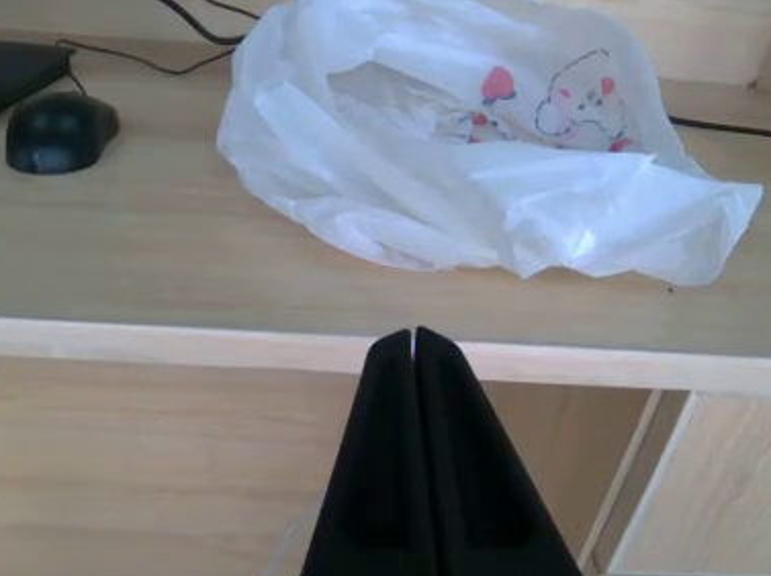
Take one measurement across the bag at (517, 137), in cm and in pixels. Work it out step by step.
Physical size: about 24.4 cm
Edge pixels: (221, 125), (679, 144)
Size in the image = sqrt((679 - 221)^2 + (144 - 125)^2) = 458 px
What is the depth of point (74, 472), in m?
0.952
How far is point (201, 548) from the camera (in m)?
1.060
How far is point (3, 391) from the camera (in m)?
0.863
